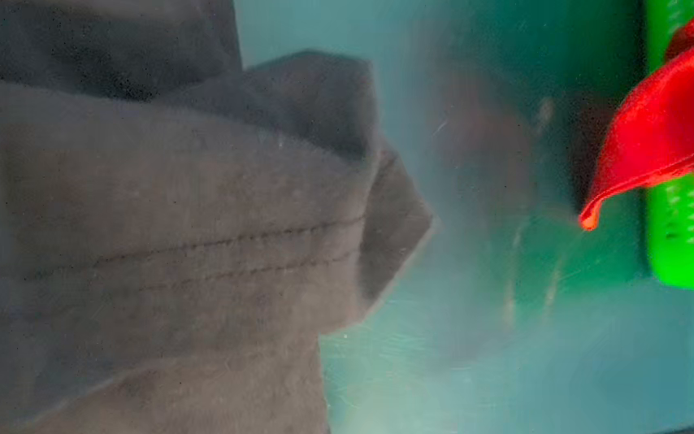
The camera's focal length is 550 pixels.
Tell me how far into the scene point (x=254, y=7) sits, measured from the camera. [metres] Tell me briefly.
I'd estimate 0.187 m.
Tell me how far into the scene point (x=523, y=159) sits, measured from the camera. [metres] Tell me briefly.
I'd estimate 0.323 m.
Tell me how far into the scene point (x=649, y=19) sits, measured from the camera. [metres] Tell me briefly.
I'd estimate 0.420 m.
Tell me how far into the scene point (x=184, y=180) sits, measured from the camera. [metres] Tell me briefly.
I'd estimate 0.117 m.
